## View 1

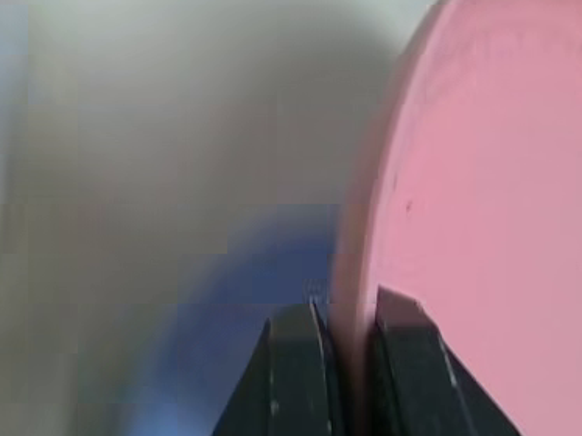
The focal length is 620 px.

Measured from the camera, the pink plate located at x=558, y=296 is 16 cm away.
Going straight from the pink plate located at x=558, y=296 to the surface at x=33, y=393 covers 14 cm.
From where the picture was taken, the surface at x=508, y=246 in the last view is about 15 cm away.
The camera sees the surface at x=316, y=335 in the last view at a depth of 8 cm.
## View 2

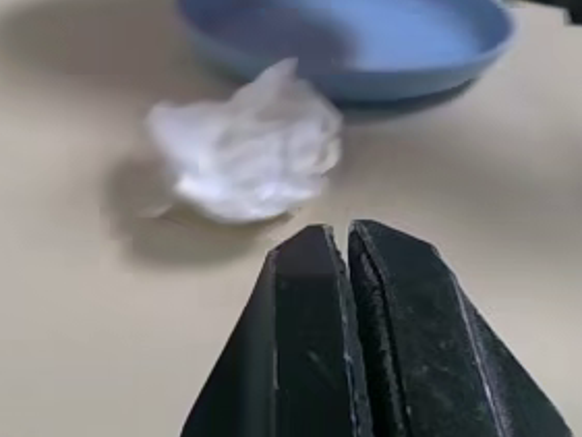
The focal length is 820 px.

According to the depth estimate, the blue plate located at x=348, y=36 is 47 cm from the camera.
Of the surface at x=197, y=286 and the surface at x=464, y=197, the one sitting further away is the surface at x=464, y=197.
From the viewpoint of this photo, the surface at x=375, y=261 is 8 cm away.
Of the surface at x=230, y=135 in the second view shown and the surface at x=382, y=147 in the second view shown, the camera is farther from the surface at x=382, y=147 in the second view shown.
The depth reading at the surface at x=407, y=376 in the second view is 7 cm.
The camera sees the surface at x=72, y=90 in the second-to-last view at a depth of 18 cm.
